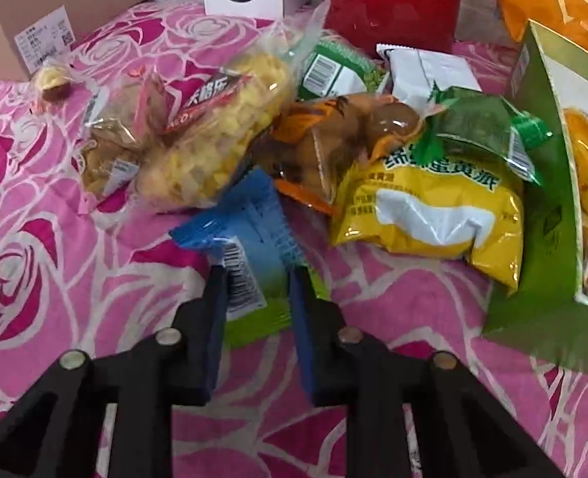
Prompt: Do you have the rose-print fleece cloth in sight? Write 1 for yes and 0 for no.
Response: 1

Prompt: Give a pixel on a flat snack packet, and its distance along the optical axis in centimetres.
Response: (253, 264), 11.8 cm

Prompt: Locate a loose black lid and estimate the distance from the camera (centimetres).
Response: not in frame

